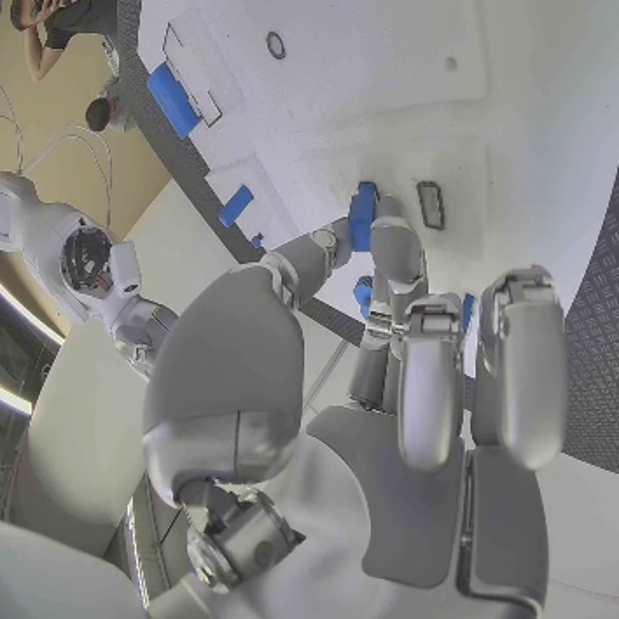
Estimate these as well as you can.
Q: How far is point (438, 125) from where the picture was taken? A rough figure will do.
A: 3in or so.
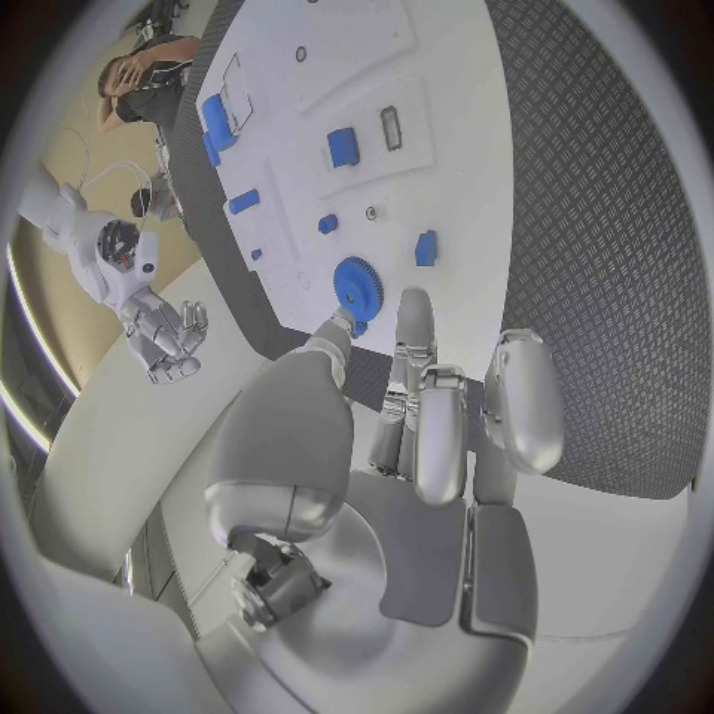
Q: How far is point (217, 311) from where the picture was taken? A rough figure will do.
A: 45in or so.
